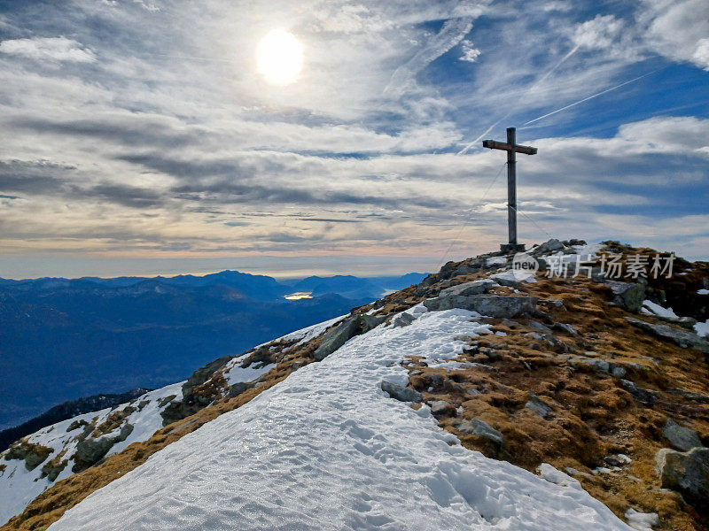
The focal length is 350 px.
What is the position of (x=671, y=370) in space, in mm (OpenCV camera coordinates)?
(14842, 4920, 16609)

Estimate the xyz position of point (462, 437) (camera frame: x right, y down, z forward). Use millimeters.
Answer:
(3391, 5428, 11164)

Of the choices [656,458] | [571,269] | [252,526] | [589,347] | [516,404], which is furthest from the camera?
[571,269]

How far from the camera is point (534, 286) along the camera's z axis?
26.2 metres

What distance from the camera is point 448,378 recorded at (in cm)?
1478

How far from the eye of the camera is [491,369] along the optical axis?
15.5m

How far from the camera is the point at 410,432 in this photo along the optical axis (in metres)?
11.4

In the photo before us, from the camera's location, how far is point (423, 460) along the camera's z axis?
9781mm

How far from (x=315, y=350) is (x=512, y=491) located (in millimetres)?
22248

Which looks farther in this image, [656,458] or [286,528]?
[656,458]

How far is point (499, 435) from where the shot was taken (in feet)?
36.7

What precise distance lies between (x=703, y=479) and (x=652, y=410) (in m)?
4.17

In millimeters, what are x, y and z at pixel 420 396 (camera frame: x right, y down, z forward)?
(2572, 5093, 13812)

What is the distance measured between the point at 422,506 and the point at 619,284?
25.7m

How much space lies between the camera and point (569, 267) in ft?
99.7

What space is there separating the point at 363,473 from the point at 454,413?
503cm

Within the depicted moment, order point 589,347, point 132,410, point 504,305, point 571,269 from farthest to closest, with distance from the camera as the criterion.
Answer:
point 132,410 → point 571,269 → point 504,305 → point 589,347

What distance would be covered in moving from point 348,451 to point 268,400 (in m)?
5.09

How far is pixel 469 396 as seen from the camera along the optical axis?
1355 cm

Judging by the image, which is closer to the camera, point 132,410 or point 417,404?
point 417,404

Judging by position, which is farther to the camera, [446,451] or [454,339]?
[454,339]

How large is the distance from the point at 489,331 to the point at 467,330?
1198mm

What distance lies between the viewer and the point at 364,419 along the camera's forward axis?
11.8 meters
